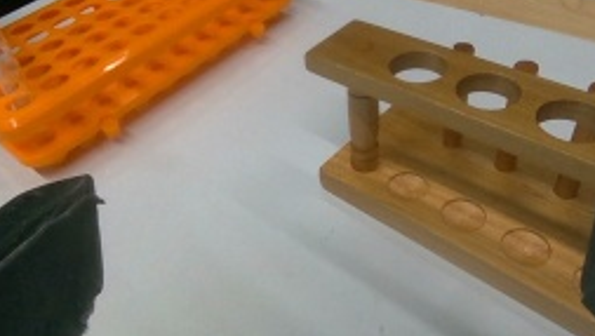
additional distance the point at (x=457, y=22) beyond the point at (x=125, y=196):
3.4 inches
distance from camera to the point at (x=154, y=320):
9.1 inches
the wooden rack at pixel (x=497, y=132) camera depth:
6.8 inches
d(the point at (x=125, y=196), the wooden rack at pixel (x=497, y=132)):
8.2 inches
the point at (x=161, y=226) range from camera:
10.7 inches
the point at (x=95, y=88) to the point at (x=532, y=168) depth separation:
2.1 inches
